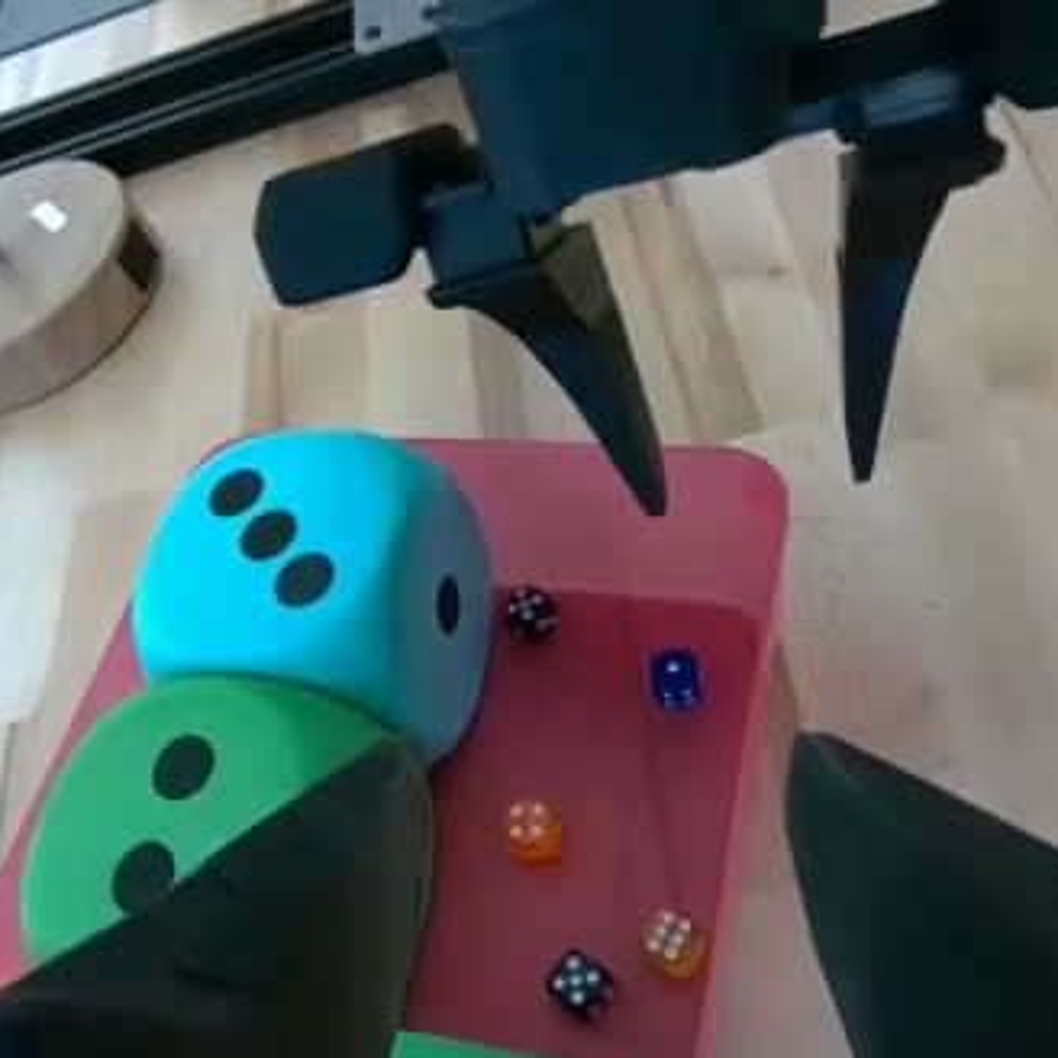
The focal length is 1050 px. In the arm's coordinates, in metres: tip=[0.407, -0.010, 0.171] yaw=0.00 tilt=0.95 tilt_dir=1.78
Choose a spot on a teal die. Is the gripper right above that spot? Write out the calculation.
Teal die: pixel (311, 582)
Spot straight below the gripper: (765, 1055)
Gap right in the image ≈ -0.098 m
Gap up in the image ≈ 0.107 m
Image right, in the arm's axes = (cos(yaw), sin(yaw)) = (cos(0.00), sin(0.00)) = (1.000, 0.000)
Image up, in the arm's axes = (-sin(yaw), cos(yaw)) = (0.000, 1.000)
Move = gap right × image right + gap up × image up = -0.098 × (1.000, 0.000) + 0.107 × (0.000, 1.000) = (-0.098, 0.107) m
Goal = tip + move = (0.407, -0.010) + (-0.098, 0.107) = (0.309, 0.097) m
Distance to move = √((-0.098)² + 0.107²) = 0.145 m
Lined up (within 0.02 m)? 0.145 ≥ 0.02, so no
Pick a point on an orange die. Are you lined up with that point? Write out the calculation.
Orange die: pixel (533, 820)
Spot straight below the gripper: (765, 1055)
Gap right in the image ≈ -0.057 m
Gap up in the image ≈ 0.063 m
Image right, in the arm's axes = (cos(yaw), sin(yaw)) = (cos(0.00), sin(0.00)) = (1.000, 0.000)
Image up, in the arm's axes = (-sin(yaw), cos(yaw)) = (0.000, 1.000)
Move = gap right × image right + gap up × image up = -0.057 × (1.000, 0.000) + 0.063 × (0.000, 1.000) = (-0.057, 0.063) m
Goal = tip + move = (0.407, -0.010) + (-0.057, 0.063) = (0.350, 0.053) m
Distance to move = √((-0.057)² + 0.063²) = 0.085 m
Lined up (within 0.02 m)? 0.085 ≥ 0.02, so no
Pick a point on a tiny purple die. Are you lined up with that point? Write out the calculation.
Tiny purple die: pixel (678, 672)
Spot straight below the gripper: (765, 1055)
Gap right in the image ≈ -0.013 m
Gap up in the image ≈ 0.106 m
Image right, in the arm's axes = (cos(yaw), sin(yaw)) = (cos(0.00), sin(0.00)) = (1.000, 0.000)
Image up, in the arm's axes = (-sin(yaw), cos(yaw)) = (0.000, 1.000)
Move = gap right × image right + gap up × image up = -0.013 × (1.000, 0.000) + 0.106 × (0.000, 1.000) = (-0.013, 0.106) m
Goal = tip + move = (0.407, -0.010) + (-0.013, 0.106) = (0.394, 0.096) m
Distance to move = √((-0.013)² + 0.106²) = 0.107 m
Lined up (within 0.02 m)? 0.107 ≥ 0.02, so no
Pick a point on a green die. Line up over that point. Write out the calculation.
Green die: pixel (204, 753)
Spot straight below the gripper: (765, 1055)
Gap right in the image ≈ -0.120 m
Gap up in the image ≈ 0.061 m
Image right, in the arm's axes = (cos(yaw), sin(yaw)) = (cos(0.00), sin(0.00)) = (1.000, 0.000)
Image up, in the arm's axes = (-sin(yaw), cos(yaw)) = (0.000, 1.000)
Move = gap right × image right + gap up × image up = -0.120 × (1.000, 0.000) + 0.061 × (0.000, 1.000) = (-0.120, 0.061) m
Goal = tip + move = (0.407, -0.010) + (-0.120, 0.061) = (0.287, 0.051) m
Distance to move = √((-0.120)² + 0.061²) = 0.135 m
Lined up before the move (within 0.02 m)? 0.135 ≥ 0.02, so no
